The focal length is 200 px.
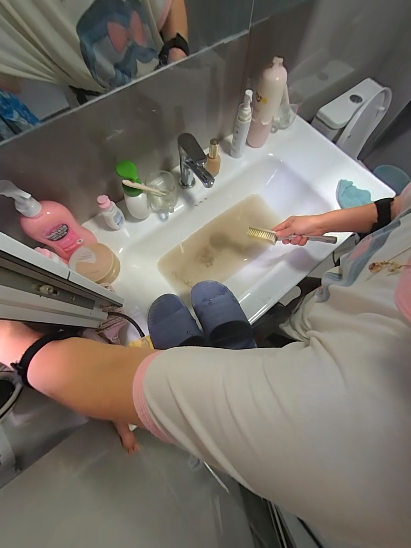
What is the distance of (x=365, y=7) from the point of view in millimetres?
844

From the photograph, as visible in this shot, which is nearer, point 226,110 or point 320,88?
point 226,110

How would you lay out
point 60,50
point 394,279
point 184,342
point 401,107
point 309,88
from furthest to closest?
point 401,107 > point 309,88 > point 60,50 > point 184,342 > point 394,279

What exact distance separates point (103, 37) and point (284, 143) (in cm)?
57.6

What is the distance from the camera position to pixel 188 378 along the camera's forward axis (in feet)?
0.494

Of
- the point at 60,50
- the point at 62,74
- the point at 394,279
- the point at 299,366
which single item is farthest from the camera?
the point at 62,74

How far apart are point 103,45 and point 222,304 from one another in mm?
685

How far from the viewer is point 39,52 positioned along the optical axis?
451mm

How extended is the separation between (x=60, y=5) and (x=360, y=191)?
0.854 meters

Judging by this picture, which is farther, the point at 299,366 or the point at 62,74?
the point at 62,74

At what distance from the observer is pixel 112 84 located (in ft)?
1.870

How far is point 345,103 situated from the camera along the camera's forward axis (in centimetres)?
87.0

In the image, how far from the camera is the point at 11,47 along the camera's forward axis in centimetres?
40.9

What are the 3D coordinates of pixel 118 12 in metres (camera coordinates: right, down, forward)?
(-0.197, -0.594, 0.458)

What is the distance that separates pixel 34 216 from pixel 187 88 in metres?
0.600

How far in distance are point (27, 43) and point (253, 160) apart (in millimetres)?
605

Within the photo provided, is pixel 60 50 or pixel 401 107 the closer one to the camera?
pixel 60 50

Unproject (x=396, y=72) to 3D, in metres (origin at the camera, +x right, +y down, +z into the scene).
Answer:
(0.871, -0.920, 0.921)

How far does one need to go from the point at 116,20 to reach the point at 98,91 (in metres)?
0.173

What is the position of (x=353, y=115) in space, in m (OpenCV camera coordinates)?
(0.614, -0.660, 0.840)

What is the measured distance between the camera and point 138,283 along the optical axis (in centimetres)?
56.5

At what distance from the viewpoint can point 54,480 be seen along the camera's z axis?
27.1cm

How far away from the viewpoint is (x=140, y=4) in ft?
1.540
